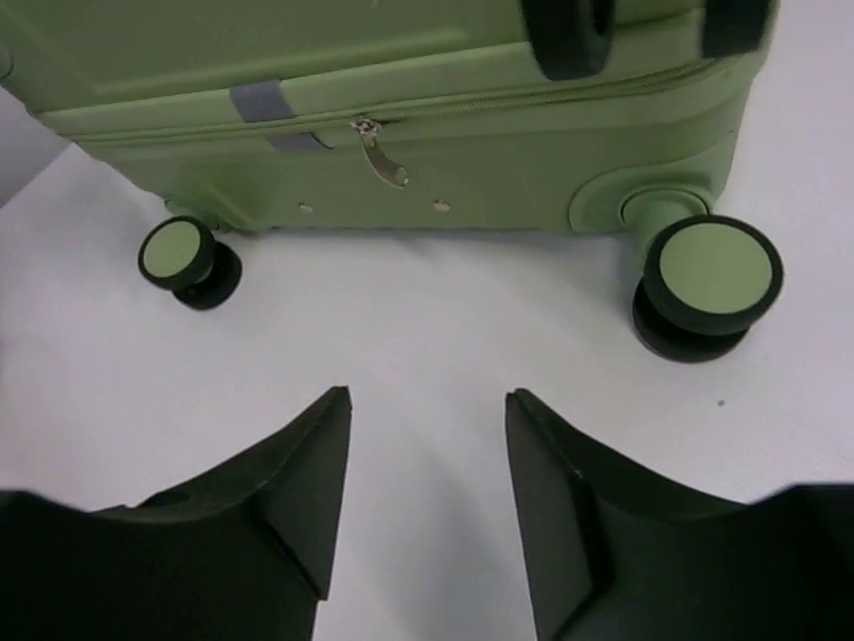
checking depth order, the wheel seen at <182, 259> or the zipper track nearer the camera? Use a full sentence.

Between the zipper track and the wheel seen at <182, 259>, the nearer to the camera turns out to be the zipper track.

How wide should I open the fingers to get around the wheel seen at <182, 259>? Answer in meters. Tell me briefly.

The wheel seen at <182, 259> is roughly 0.045 m across.

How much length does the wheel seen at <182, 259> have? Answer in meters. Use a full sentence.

The length of the wheel seen at <182, 259> is about 0.070 m.

